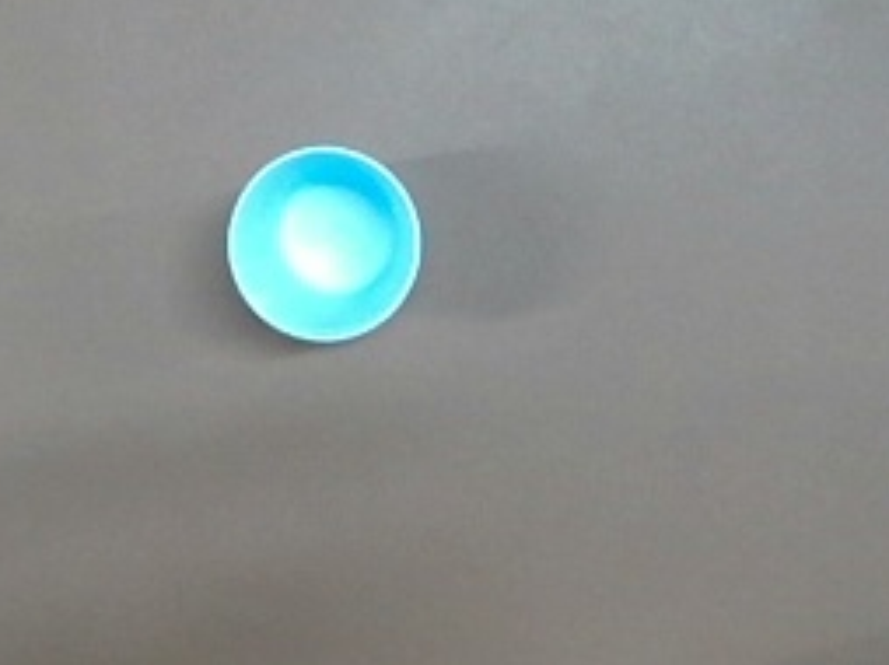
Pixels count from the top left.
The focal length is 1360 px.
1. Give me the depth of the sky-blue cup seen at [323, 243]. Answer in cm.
About 59.3 centimeters.
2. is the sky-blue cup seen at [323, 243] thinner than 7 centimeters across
Nope.
